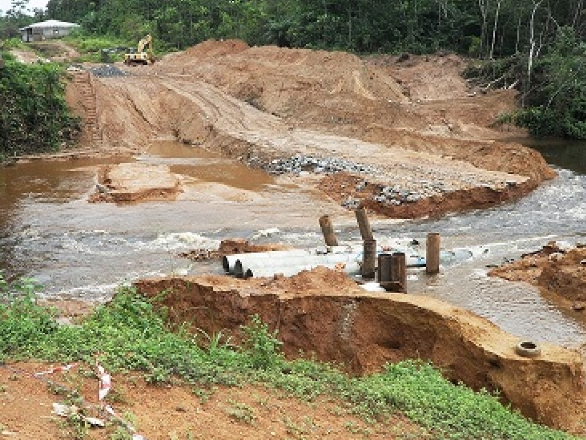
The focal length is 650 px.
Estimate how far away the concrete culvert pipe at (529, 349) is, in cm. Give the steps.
Opposite edges: (515, 349), (540, 349)
True size: about 33.7 cm
Size in pixels = 540 - 515 = 25 px
Depth = focal length * true size / size in pixels = 650 * 33.7 / 25 = 876.2 cm
